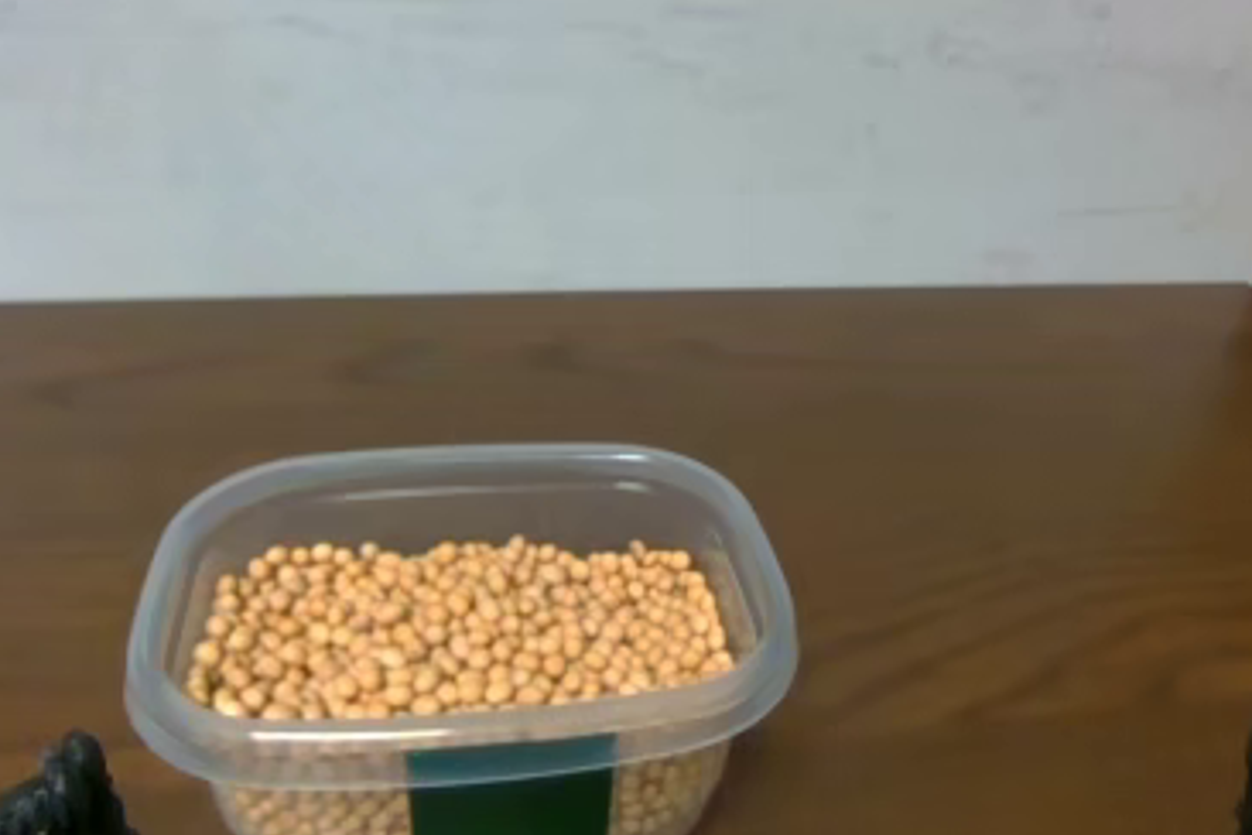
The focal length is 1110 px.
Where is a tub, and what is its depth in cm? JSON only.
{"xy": [268, 583], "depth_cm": 29.3}
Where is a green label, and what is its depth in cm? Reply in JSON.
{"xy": [511, 819], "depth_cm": 25.6}
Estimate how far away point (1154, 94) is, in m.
0.623
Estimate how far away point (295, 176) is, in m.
0.559
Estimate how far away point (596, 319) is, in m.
0.591
